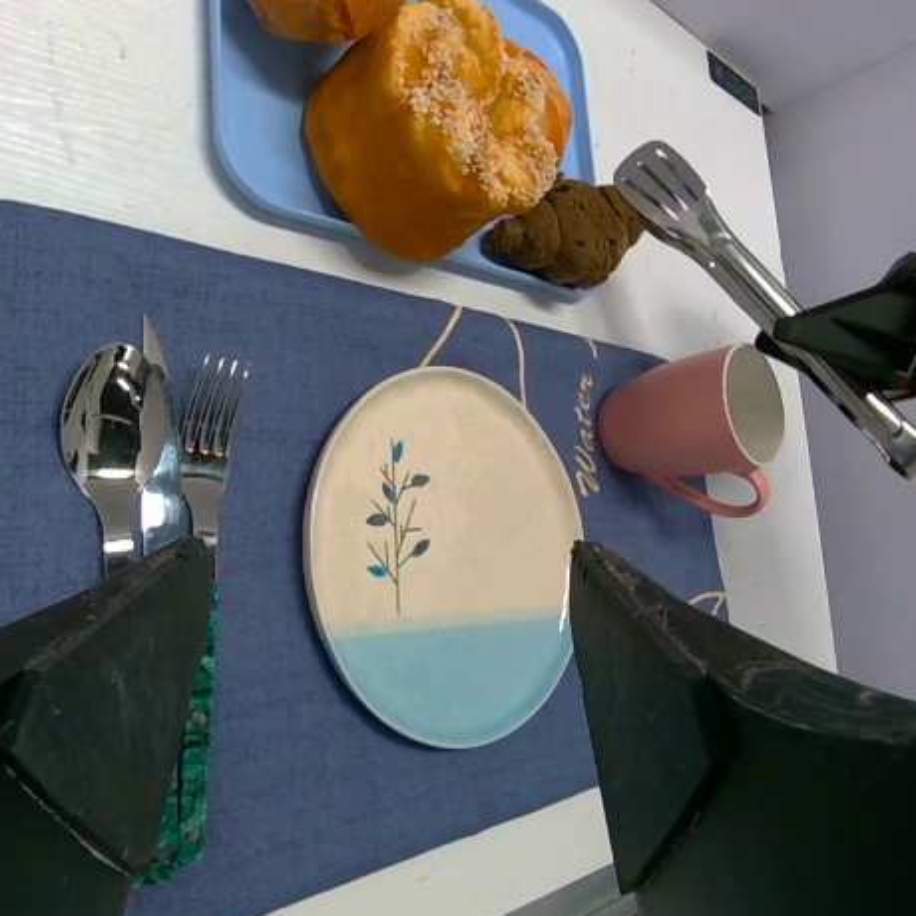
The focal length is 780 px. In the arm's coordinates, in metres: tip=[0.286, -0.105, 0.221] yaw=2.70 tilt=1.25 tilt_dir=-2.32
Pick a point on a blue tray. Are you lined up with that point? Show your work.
Blue tray: at (263, 74)
Going straight down, the gripper lands at: (44, 608)
Offset right in the image ~ 0.074 m
Offset up in the image ~ 0.275 m
Image right, in the arm's axes = (cos(yaw), sin(yaw)) = (cos(2.70), sin(2.70)) = (-0.904, 0.427)
Image up, in the arm's axes = (-sin(yaw), cos(yaw)) = (-0.427, -0.904)
Move = offset right * image right + offset up * image up = 0.074 * (-0.904, 0.427) + 0.275 * (-0.427, -0.904) = (-0.184, -0.217) m
Goal = tip + move = (0.286, -0.105) + (-0.184, -0.217) = (0.102, -0.322) m
Distance to move = sqrt((-0.184)**2 + (-0.217)**2) = 0.285 m
Lined up (within 0.02 m)? 0.285 >= 0.02, so no
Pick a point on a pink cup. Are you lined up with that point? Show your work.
Pink cup: at (701, 413)
Going straight down, the gripper lands at: (44, 608)
Offset right in the image ~ 0.343 m
Offset up in the image ~ 0.130 m
Image right, in the arm's axes = (cos(yaw), sin(yaw)) = (cos(2.70), sin(2.70)) = (-0.904, 0.427)
Image up, in the arm's axes = (-sin(yaw), cos(yaw)) = (-0.427, -0.904)
Move = offset right * image right + offset up * image up = 0.343 * (-0.904, 0.427) + 0.130 * (-0.427, -0.904) = (-0.366, 0.029) m
Goal = tip + move = (0.286, -0.105) + (-0.366, 0.029) = (-0.080, -0.076) m
Distance to move = sqrt((-0.366)**2 + 0.029**2) = 0.367 m
Lined up (within 0.02 m)? 0.367 >= 0.02, so no
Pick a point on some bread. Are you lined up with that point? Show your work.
Bread: at (437, 124)
Going straight down, the gripper lands at: (44, 608)
Offset right in the image ~ 0.115 m
Offset up in the image ~ 0.216 m
Image right, in the arm's axes = (cos(yaw), sin(yaw)) = (cos(2.70), sin(2.70)) = (-0.904, 0.427)
Image up, in the arm's axes = (-sin(yaw), cos(yaw)) = (-0.427, -0.904)
Move = offset right * image right + offset up * image up = 0.115 * (-0.904, 0.427) + 0.216 * (-0.427, -0.904) = (-0.196, -0.146) m
Goal = tip + move = (0.286, -0.105) + (-0.196, -0.146) = (0.090, -0.251) m
Distance to move = sqrt((-0.196)**2 + (-0.146)**2) = 0.244 m
Lined up (within 0.02 m)? 0.244 >= 0.02, so no
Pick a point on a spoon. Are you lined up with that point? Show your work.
Spoon: at (114, 421)
Going straight down, the gripper lands at: (44, 608)
Offset right in the image ~ 0.011 m
Offset up in the image ~ 0.072 m
Image right, in the arm's axes = (cos(yaw), sin(yaw)) = (cos(2.70), sin(2.70)) = (-0.904, 0.427)
Image up, in the arm's axes = (-sin(yaw), cos(yaw)) = (-0.427, -0.904)
Move = offset right * image right + offset up * image up = 0.011 * (-0.904, 0.427) + 0.072 * (-0.427, -0.904) = (-0.041, -0.060) m
Goal = tip + move = (0.286, -0.105) + (-0.041, -0.060) = (0.245, -0.165) m
Distance to move = sqrt((-0.041)**2 + (-0.060)**2) = 0.073 m
Lined up (within 0.02 m)? 0.073 >= 0.02, so no
